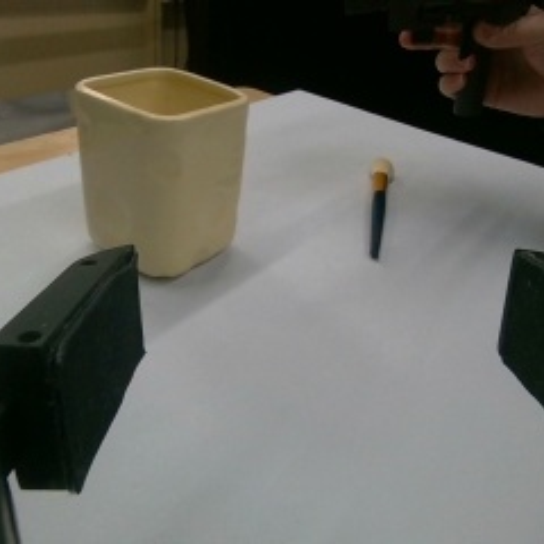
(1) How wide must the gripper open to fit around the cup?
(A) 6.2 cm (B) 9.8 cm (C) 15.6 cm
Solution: B
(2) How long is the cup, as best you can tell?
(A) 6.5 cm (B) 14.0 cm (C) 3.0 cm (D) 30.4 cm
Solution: B
